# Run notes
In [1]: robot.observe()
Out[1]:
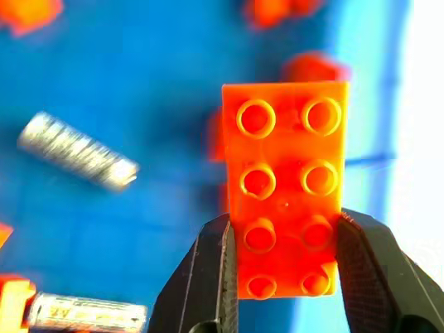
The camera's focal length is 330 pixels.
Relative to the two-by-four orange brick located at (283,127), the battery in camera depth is farther.
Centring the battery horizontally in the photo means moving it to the right.
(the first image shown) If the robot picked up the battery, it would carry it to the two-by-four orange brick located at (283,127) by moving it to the right in the frame.
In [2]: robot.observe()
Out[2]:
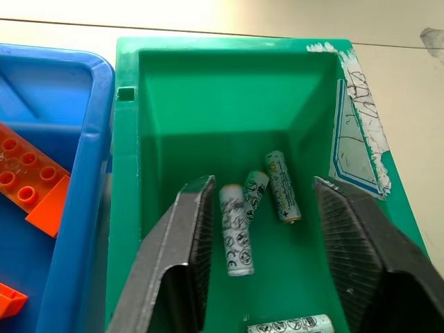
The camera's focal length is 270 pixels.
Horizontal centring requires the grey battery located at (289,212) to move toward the left.
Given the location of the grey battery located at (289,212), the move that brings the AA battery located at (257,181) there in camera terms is 2 cm right, 2 cm down and 1 cm back.
